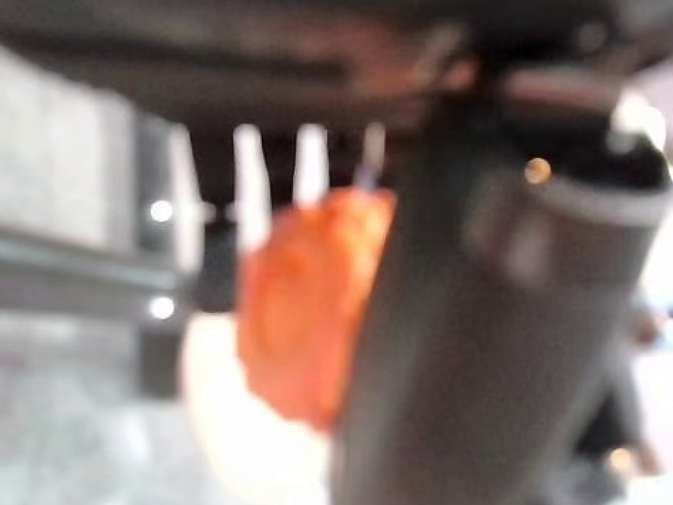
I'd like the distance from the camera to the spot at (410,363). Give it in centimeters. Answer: About 6.8 cm.
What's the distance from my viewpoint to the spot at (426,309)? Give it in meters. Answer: The spot at (426,309) sits about 0.062 m away.
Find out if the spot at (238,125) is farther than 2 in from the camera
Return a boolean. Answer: true
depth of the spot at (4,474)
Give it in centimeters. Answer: 45.7 cm from the camera.
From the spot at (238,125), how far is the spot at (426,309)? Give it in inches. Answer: Approximately 1.7 in.
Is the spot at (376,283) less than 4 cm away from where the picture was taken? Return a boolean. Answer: false
